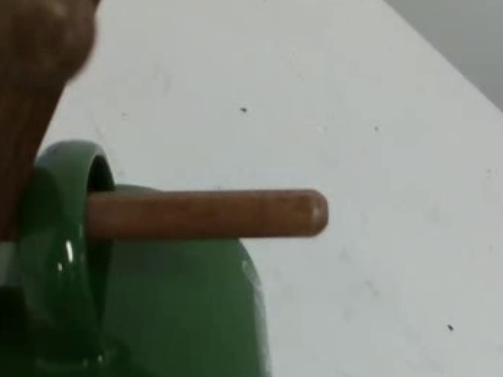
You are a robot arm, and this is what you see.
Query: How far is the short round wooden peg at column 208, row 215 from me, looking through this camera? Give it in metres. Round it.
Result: Around 0.16 m
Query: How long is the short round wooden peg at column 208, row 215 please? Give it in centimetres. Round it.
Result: Around 4 cm
